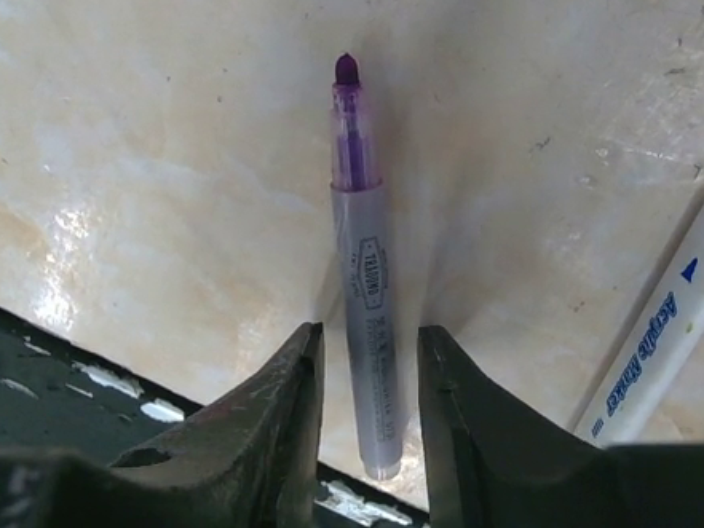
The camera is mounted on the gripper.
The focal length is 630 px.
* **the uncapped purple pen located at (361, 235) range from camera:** 13 centimetres
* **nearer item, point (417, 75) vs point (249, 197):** point (417, 75)
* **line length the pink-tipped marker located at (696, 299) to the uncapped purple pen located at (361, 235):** 7 centimetres
